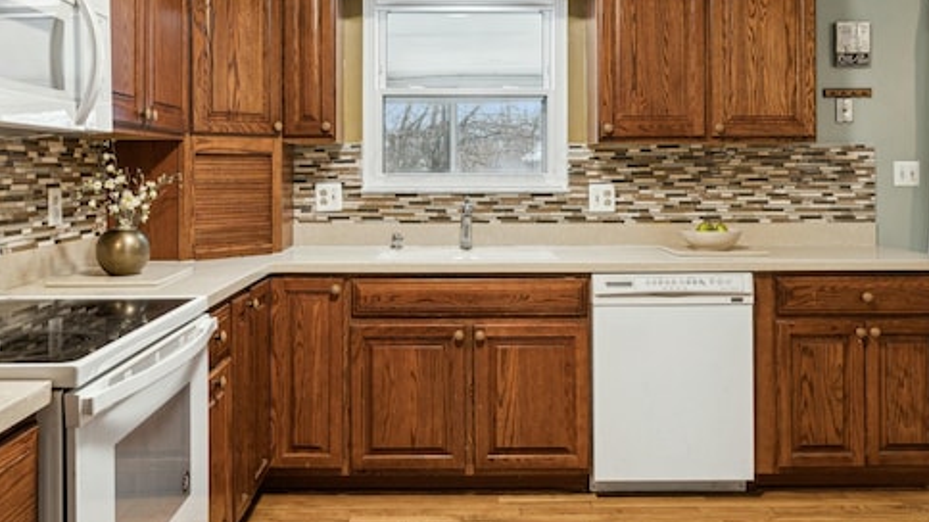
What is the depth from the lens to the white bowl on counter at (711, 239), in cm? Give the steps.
Edge pixels: (682, 236), (740, 235)
Real span across the view ≈ 22.6 cm
Apparent span = √((740 - 682)² + (236 - 235)²) = 58 px
Focal length ≈ 830 px
Distance from the camera = focal length · real span / apparent span = 830 · 22.6 / 58 = 323.4 cm
